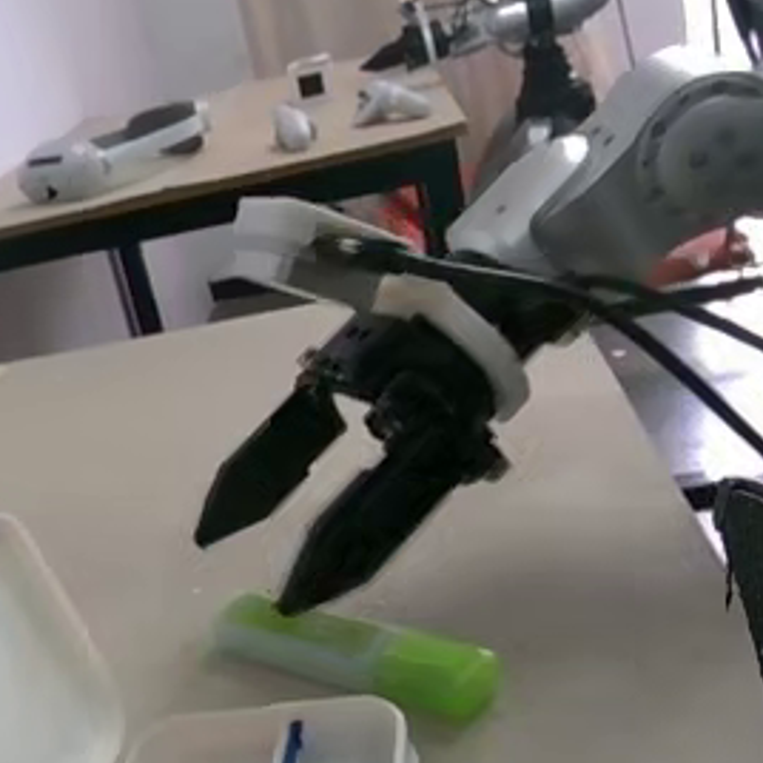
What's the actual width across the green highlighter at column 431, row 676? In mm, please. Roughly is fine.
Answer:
22 millimeters
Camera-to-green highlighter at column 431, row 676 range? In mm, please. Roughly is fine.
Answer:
327 millimeters
